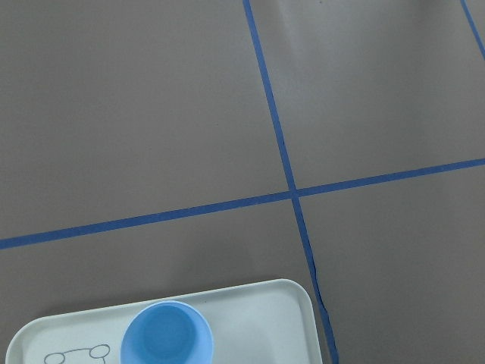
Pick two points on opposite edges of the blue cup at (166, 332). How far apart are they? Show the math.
Physical span ≈ 8.1 cm
Edges: (125, 332), (211, 332)
Apparent span = 211 − 125 = 86 px
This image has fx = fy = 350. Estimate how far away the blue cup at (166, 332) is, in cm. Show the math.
Depth = focal length × physical span ÷ apparent span = 350 × 8.1 ÷ 86 = 33.0 cm
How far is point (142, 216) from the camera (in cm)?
39.6
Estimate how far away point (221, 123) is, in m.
0.447
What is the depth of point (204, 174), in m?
0.425
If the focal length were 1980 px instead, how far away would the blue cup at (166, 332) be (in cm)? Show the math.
Depth = focal length × physical span ÷ apparent span = 1980 × 8.1 ÷ 86 = 186.5 cm
